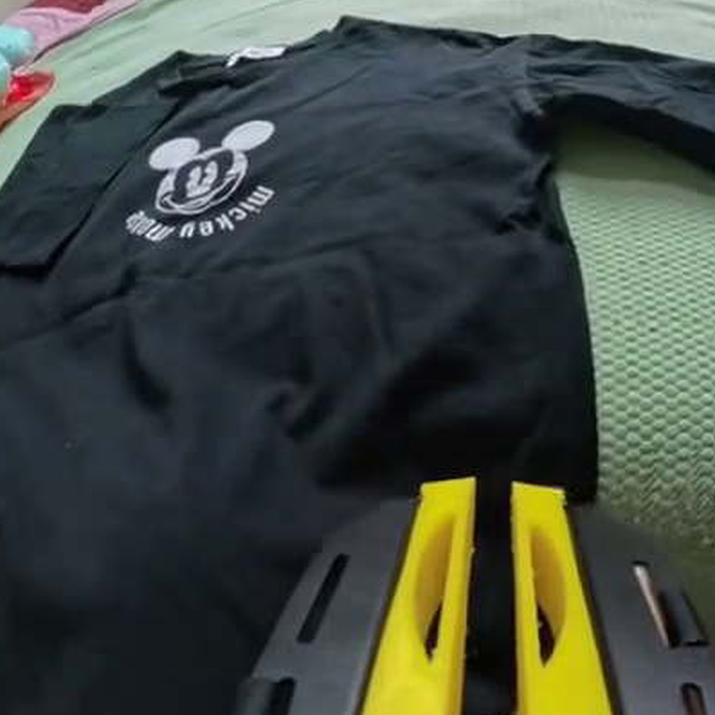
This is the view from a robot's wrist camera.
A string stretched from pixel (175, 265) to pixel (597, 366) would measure 29.7 centimeters.
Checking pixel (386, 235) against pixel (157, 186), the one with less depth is pixel (386, 235).
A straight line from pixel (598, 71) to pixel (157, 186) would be 40.2 centimeters long.
